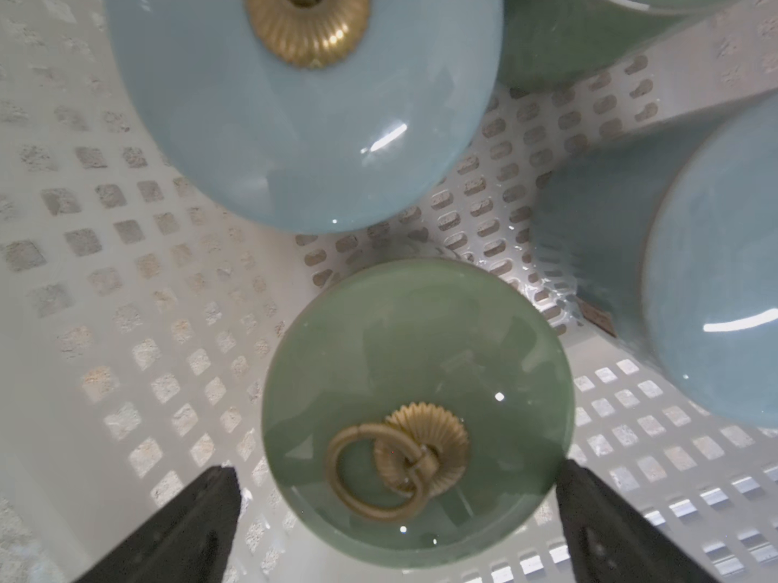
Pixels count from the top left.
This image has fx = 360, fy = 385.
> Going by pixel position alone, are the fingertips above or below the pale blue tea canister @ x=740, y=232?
below
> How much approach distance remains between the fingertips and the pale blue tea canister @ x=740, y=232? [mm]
15
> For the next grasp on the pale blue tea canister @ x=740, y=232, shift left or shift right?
right
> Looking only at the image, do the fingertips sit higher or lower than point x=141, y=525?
higher
